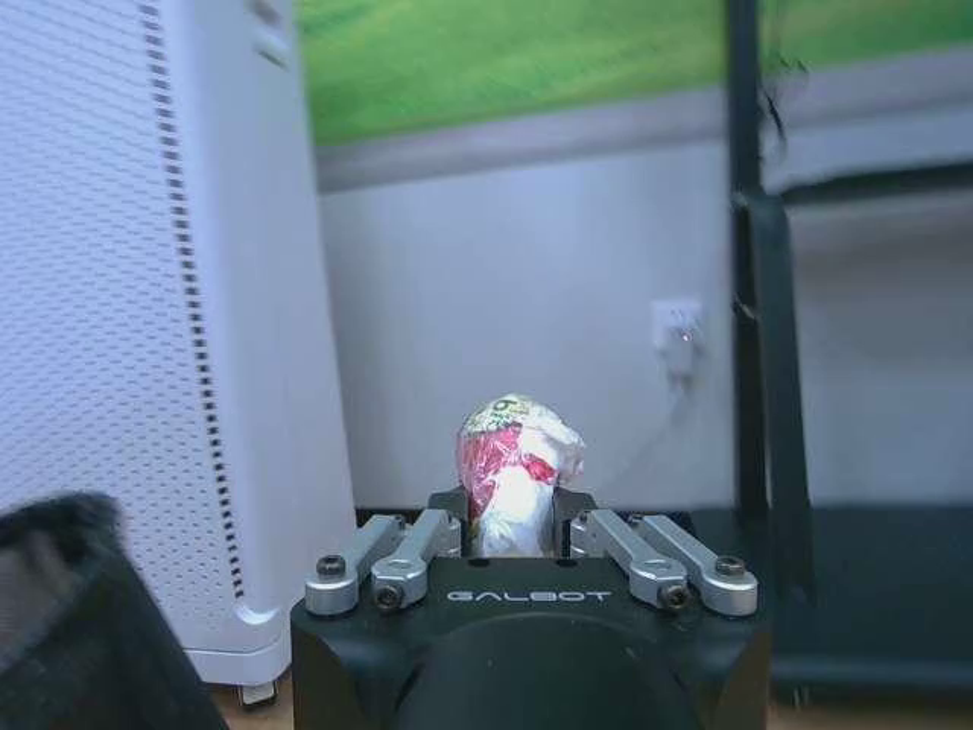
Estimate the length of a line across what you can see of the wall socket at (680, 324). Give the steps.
Actual size: about 7.9 cm
Endpoints: (652, 324), (701, 324)
Apparent size = 701 - 652 = 49 px
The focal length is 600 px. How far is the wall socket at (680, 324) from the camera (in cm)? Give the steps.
Distance = focal length * actual size / apparent size = 600 * 7.9 / 49 = 96.7 cm
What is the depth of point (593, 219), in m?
1.018
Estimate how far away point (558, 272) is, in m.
1.045
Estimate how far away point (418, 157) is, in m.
1.065
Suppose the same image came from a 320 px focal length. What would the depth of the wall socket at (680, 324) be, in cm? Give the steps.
Distance = focal length * actual size / apparent size = 320 * 7.9 / 49 = 51.6 cm
